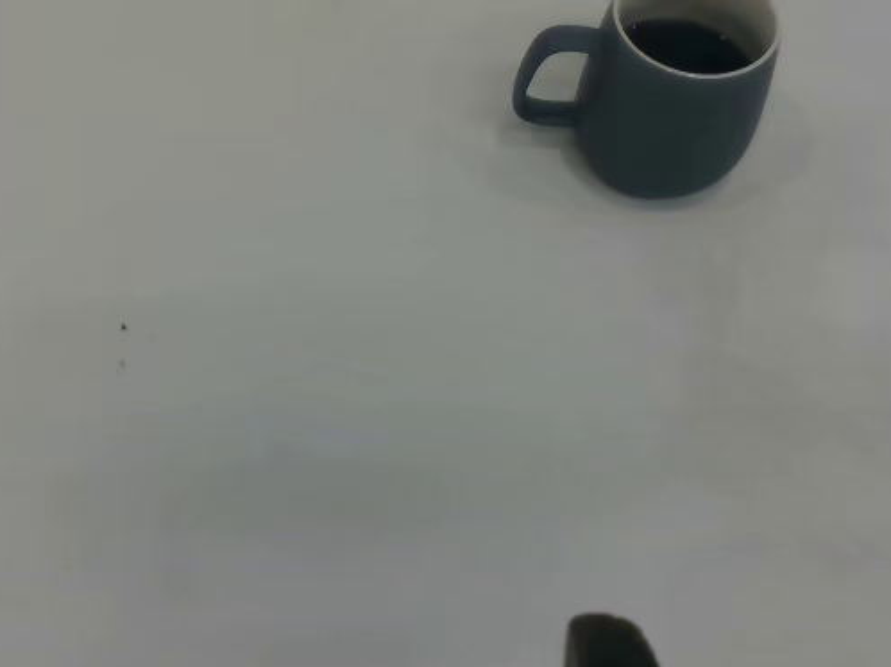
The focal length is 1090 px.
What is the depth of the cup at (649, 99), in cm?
56.2
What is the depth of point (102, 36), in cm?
62.7
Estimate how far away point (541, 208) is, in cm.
57.7
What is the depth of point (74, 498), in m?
0.504
